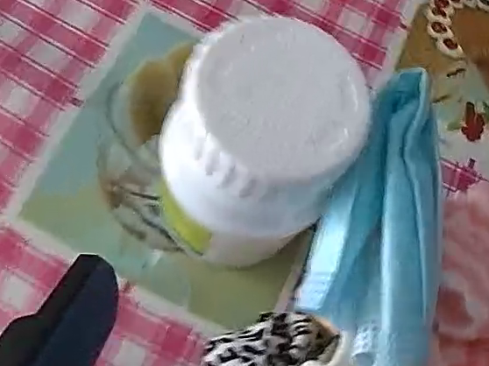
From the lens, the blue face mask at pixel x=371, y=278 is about 13.7cm away.
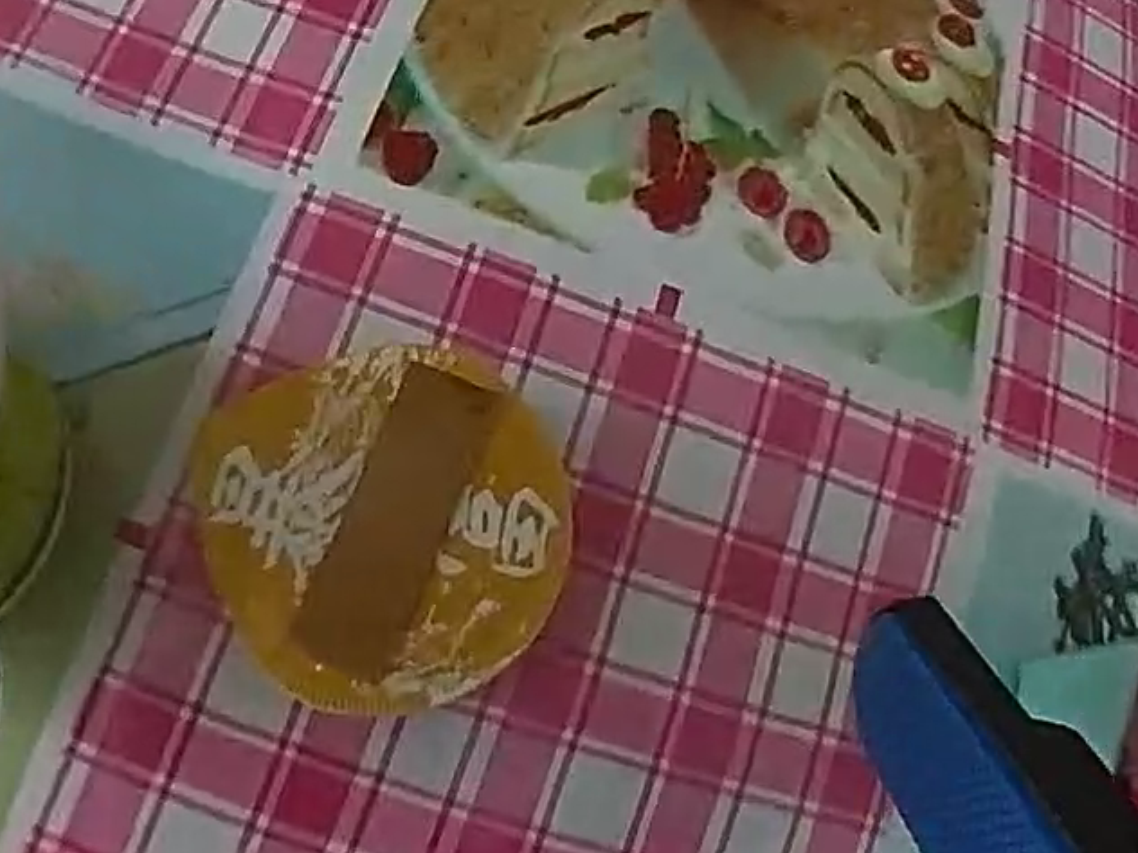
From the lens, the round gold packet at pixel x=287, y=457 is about 14.3cm away.
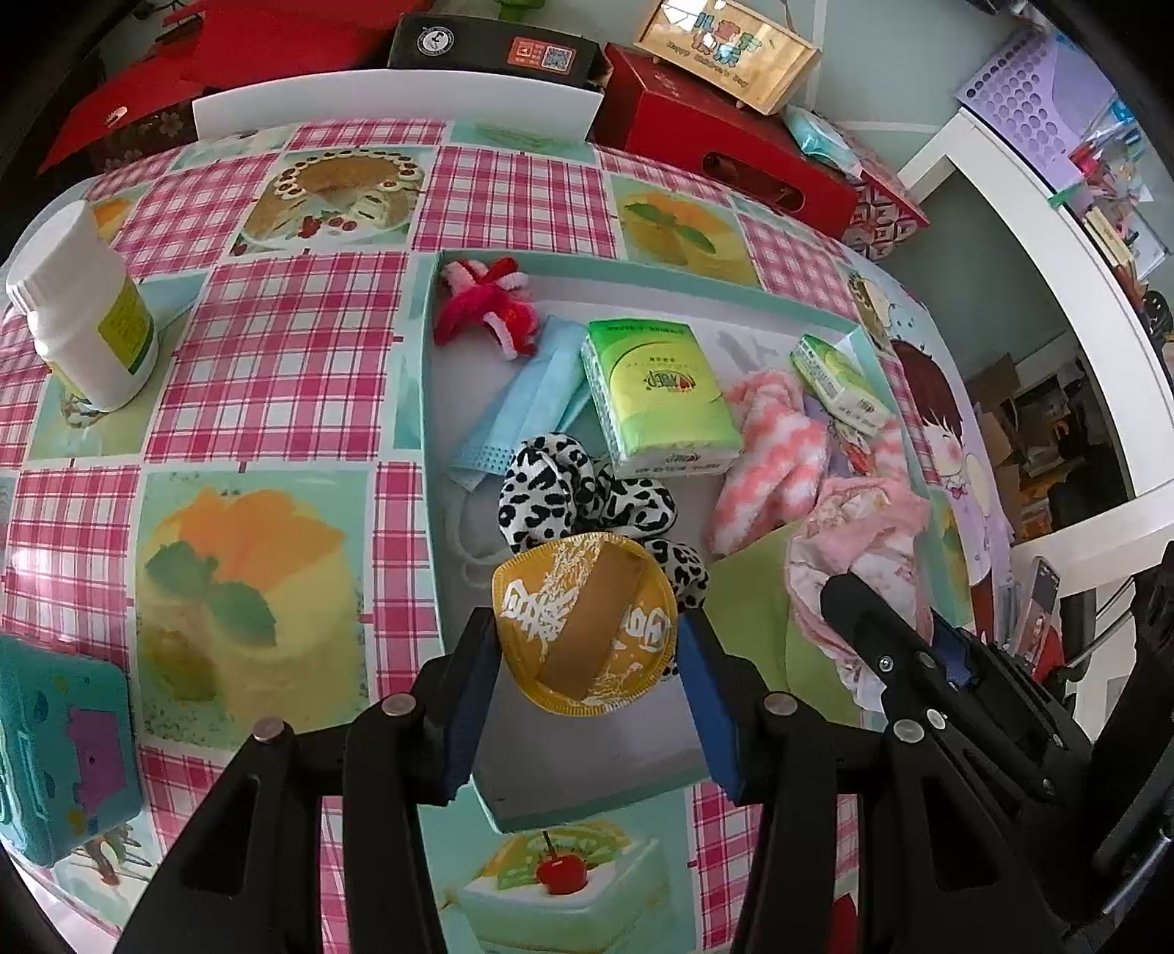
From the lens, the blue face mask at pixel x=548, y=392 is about 17.1cm away.
